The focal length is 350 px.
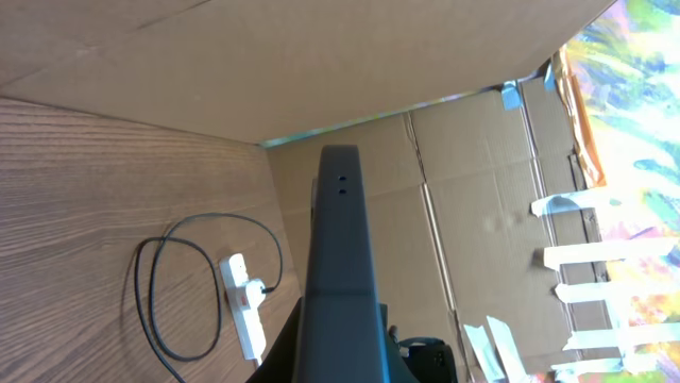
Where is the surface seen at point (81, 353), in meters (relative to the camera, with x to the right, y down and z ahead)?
(-0.281, 0.175, 0.369)

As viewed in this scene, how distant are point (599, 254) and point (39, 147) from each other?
119.1cm

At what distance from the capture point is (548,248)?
37.22 inches

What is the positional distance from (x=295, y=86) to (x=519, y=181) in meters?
0.692

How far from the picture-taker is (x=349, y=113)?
2.909 feet

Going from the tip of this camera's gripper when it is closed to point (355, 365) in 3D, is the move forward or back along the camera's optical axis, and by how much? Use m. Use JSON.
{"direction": "back", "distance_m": 0.036}

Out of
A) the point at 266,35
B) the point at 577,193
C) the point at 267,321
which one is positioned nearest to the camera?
the point at 266,35

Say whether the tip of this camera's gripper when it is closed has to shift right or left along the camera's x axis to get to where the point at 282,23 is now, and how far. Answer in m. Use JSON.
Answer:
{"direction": "left", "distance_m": 0.062}

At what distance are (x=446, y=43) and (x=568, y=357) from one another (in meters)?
0.931

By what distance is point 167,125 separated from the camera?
1.955 feet

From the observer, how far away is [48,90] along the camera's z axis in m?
0.367

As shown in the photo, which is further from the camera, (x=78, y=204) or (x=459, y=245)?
(x=459, y=245)

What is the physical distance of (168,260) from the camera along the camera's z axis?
0.536m

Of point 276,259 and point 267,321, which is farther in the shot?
point 276,259

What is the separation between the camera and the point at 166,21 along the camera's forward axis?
0.311 m

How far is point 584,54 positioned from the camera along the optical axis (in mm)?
905

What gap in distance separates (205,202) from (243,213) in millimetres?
157

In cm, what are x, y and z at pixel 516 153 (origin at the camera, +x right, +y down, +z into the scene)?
(48.5, -10.6, 94.6)

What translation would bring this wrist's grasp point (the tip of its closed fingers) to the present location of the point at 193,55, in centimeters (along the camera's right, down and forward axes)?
(-16.4, -18.7, 29.0)

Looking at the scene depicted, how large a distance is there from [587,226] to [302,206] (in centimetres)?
79.8

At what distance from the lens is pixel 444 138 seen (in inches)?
38.33

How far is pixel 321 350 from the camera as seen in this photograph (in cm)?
6.0

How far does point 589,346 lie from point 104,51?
1.233 m

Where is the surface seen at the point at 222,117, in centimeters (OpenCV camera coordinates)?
(-22.1, -13.9, 64.4)

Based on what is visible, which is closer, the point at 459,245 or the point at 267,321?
the point at 267,321

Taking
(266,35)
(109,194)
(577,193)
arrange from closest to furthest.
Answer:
(266,35)
(109,194)
(577,193)

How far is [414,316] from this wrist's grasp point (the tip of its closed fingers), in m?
1.001
